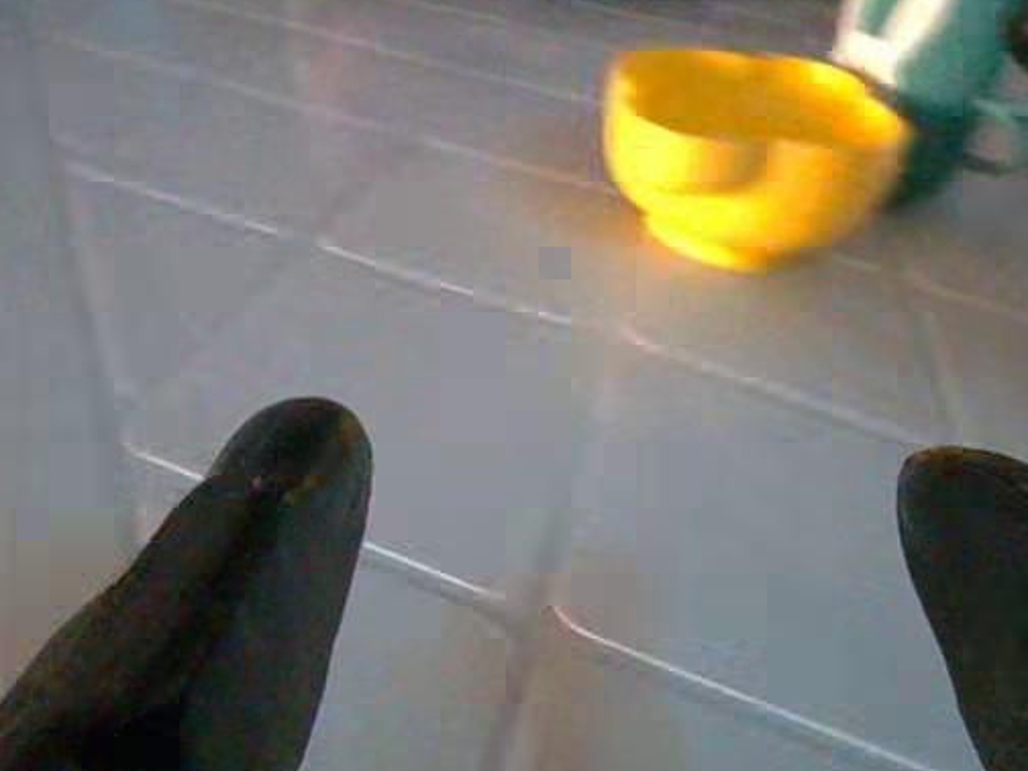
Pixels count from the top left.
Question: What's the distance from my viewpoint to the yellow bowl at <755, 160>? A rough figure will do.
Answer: 10 in.

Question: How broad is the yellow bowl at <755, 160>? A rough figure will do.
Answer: 4 in.

